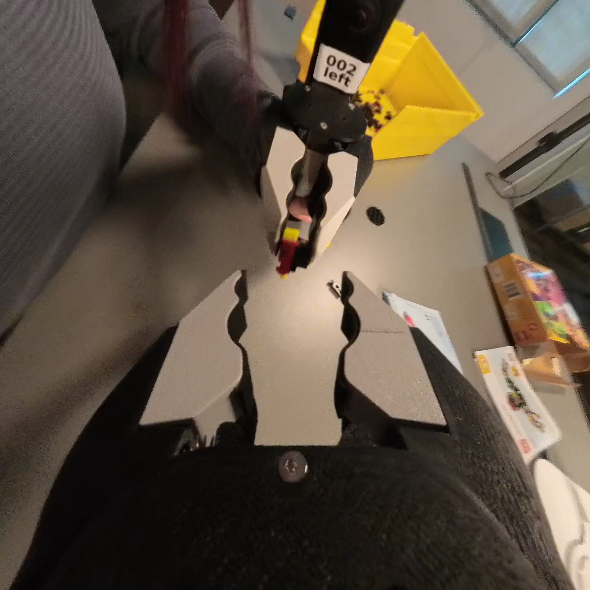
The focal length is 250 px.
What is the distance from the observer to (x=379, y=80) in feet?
1.73

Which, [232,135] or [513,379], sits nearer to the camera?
[232,135]

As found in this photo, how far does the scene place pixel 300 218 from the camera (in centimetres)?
26.9

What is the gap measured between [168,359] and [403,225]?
411 mm

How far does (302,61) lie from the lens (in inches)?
15.37

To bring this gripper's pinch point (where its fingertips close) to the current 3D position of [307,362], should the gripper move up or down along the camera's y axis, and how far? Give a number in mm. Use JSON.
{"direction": "down", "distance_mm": 78}

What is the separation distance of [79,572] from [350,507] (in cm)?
4.4

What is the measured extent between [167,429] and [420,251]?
0.42 m

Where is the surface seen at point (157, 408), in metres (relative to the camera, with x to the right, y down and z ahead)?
(-0.036, 0.030, 0.065)

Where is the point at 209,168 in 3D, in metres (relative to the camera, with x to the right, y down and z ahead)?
(-0.095, -0.141, 0.275)

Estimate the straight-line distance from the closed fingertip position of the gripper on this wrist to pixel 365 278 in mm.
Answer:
187

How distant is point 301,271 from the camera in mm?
277

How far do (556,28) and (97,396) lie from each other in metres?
3.61

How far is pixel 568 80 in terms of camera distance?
7.324ft

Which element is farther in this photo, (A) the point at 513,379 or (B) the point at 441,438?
(A) the point at 513,379

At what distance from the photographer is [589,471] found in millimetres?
375

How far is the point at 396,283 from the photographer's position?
0.34 meters

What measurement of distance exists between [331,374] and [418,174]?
0.45 m

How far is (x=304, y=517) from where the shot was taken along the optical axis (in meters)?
0.04

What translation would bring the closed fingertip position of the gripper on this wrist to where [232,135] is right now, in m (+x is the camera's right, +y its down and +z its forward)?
(-0.070, -0.164, 0.123)

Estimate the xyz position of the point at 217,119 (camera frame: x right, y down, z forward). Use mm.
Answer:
(-86, -195, 276)

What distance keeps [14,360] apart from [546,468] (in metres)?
0.57

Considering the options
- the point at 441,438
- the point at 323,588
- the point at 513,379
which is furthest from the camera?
the point at 513,379

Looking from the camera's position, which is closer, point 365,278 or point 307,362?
point 307,362

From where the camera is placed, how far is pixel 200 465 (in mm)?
50

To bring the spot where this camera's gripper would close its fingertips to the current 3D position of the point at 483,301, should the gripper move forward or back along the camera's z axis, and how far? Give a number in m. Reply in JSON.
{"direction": "forward", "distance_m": 0.267}

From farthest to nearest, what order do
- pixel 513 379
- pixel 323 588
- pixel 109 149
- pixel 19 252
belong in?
pixel 513 379 > pixel 109 149 > pixel 19 252 > pixel 323 588
